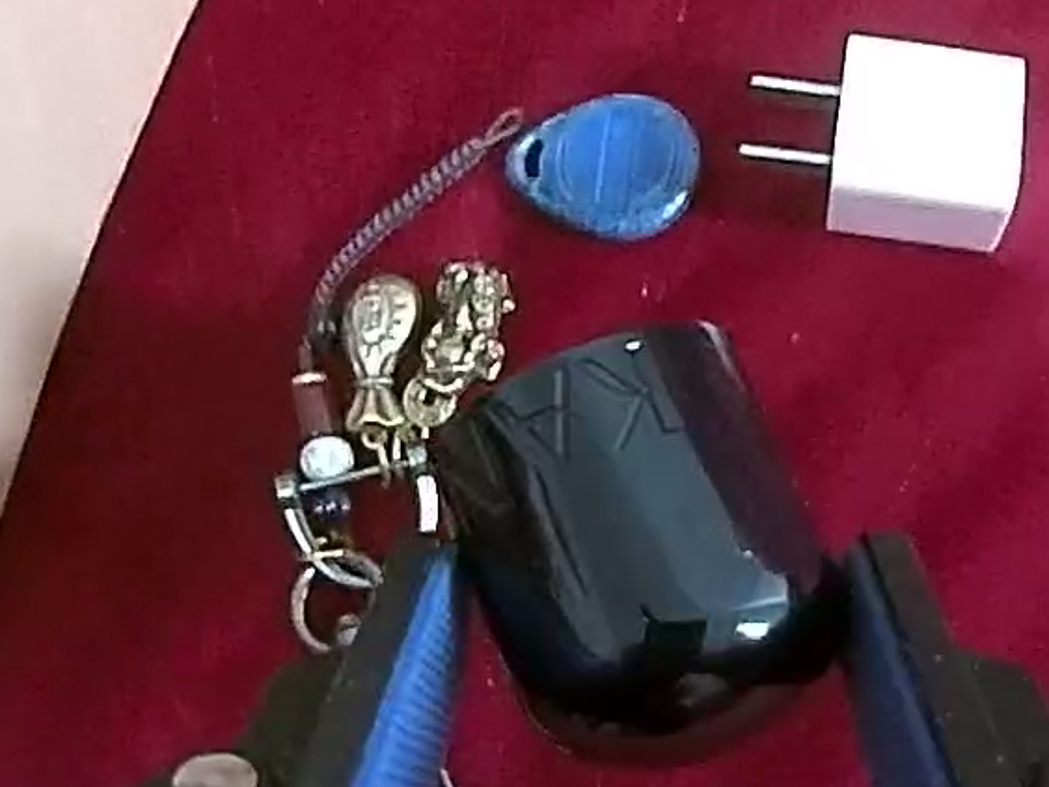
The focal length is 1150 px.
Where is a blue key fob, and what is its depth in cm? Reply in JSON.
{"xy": [608, 172], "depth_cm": 19.6}
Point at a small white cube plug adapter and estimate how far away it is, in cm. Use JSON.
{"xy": [930, 122], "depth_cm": 17.4}
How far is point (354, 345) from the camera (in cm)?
18.8
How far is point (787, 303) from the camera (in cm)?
19.0
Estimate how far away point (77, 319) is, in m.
0.193
